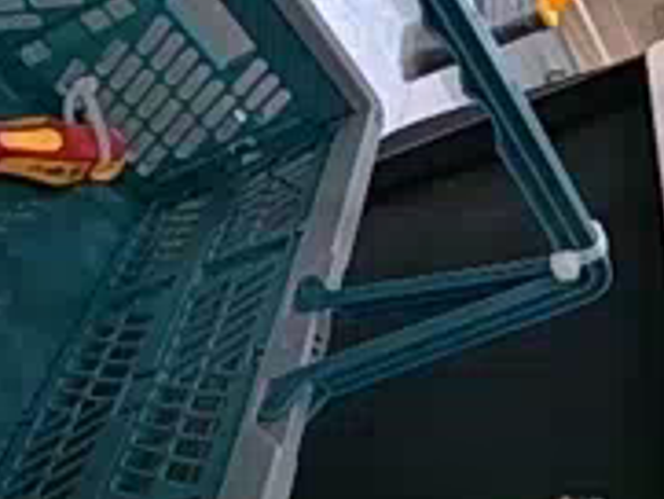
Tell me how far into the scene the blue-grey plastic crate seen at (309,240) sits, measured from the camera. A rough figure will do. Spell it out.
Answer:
thirty-three centimetres
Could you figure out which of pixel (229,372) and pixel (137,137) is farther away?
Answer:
pixel (137,137)
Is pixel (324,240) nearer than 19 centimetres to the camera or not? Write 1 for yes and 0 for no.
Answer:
0
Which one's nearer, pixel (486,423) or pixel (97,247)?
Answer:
pixel (486,423)
